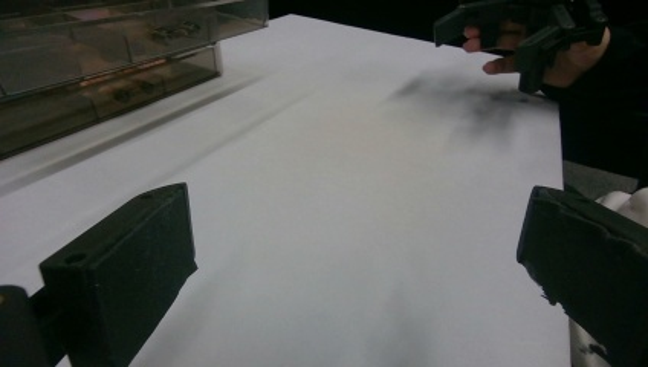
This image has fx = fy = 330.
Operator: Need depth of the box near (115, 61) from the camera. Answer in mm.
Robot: 212 millimeters
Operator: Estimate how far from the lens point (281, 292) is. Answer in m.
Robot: 0.172 meters
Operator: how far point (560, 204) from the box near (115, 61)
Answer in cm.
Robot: 24.7 centimeters
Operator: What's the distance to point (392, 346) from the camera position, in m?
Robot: 0.153 meters
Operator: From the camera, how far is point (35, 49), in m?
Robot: 0.174 meters
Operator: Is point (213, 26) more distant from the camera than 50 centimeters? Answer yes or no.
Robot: no
